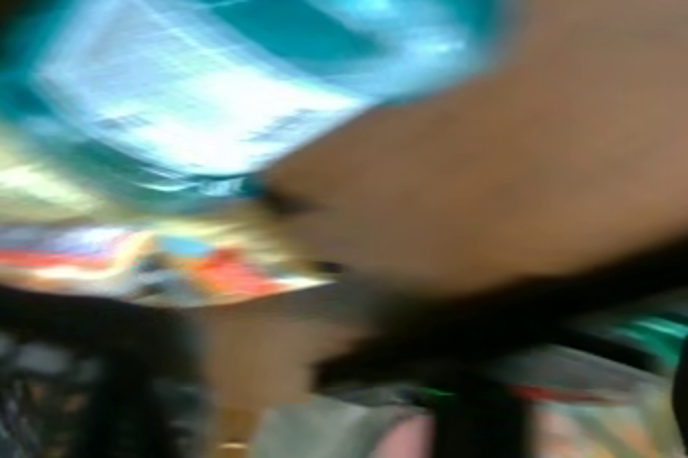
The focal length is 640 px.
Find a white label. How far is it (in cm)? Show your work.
Position in the image: (173, 89)
Endpoints: (75, 16), (283, 154)
Size in the image = sqrt((283 - 75)^2 + (154 - 16)^2) = 250 px
Real size: about 5.5 cm
Distance = focal length * real size / size in the image = 640 * 5.5 / 250 = 14.1 cm
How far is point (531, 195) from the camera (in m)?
0.222
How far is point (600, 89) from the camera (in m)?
0.167
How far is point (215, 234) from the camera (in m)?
0.222
